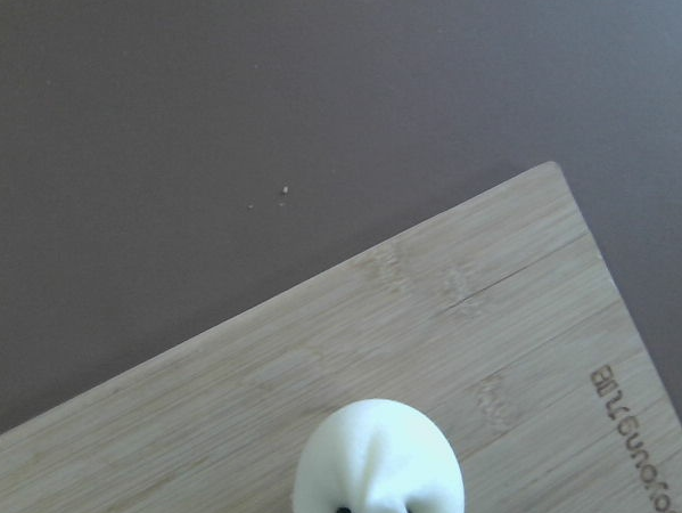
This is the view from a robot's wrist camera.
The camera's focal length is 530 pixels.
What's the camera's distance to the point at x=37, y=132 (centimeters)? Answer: About 20.0 centimeters.
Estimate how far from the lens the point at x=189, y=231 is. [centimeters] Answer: About 20.8 centimeters.
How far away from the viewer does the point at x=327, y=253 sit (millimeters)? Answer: About 217 millimeters.
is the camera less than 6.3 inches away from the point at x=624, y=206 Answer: No.
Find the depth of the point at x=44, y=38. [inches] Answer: About 8.0 inches.
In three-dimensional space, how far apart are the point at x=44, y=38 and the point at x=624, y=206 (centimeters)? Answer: About 25.7 centimeters.
